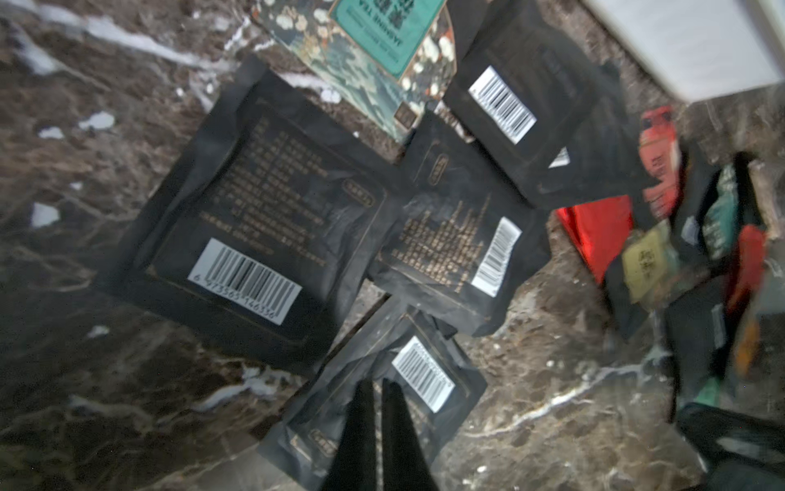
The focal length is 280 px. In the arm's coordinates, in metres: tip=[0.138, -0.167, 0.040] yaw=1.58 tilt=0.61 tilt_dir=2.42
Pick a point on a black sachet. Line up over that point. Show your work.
Black sachet: pixel (424, 373)
Going straight down, the gripper lands at: (358, 359)
Gap right in the image ≈ 0.034 m
Gap up in the image ≈ -0.013 m
Image right, in the arm's axes = (cos(yaw), sin(yaw)) = (cos(1.58), sin(1.58)) = (-0.009, 1.000)
Image up, in the arm's axes = (-sin(yaw), cos(yaw)) = (-1.000, -0.009)
Move = gap right × image right + gap up × image up = 0.034 × (-0.009, 1.000) + (-0.013) × (-1.000, -0.009) = (0.013, 0.034) m
Goal = tip + move = (0.138, -0.167) + (0.013, 0.034) = (0.151, -0.133) m
Distance to move = √(0.013² + 0.034²) = 0.036 m
Lined up before the move (within 0.02 m)? 0.036 ≥ 0.02, so no
